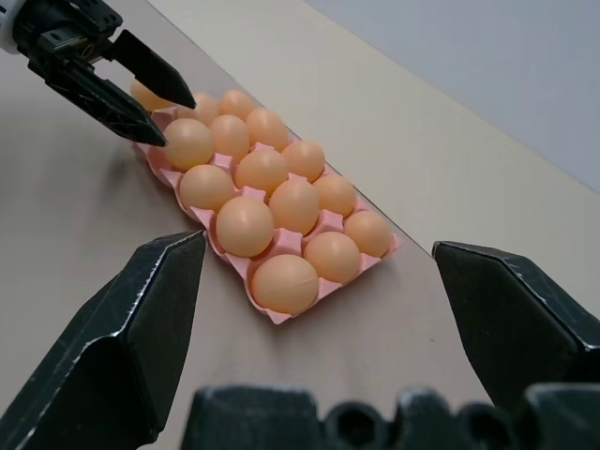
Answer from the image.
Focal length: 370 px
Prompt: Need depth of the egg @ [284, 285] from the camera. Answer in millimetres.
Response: About 229 millimetres from the camera.

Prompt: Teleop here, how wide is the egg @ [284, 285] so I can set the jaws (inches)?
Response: Maybe 1.7 inches.

